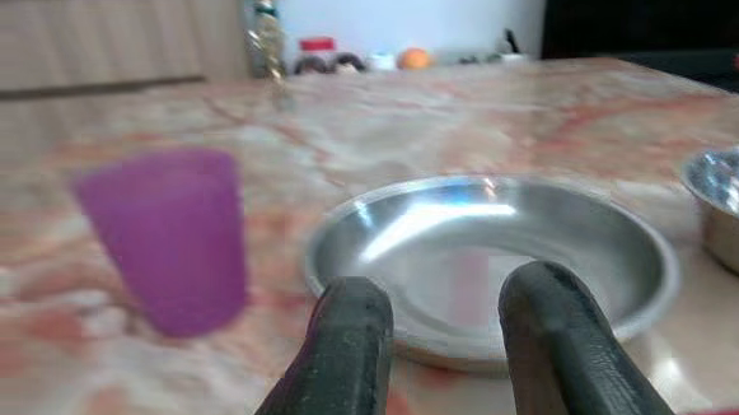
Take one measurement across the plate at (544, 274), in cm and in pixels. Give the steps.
True size ≈ 18.5 cm
Edge pixels: (305, 274), (679, 274)
Size in pixels = 679 − 305 = 374 px
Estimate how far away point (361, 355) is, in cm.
7.2
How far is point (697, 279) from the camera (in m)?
0.294
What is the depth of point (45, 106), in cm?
99.9
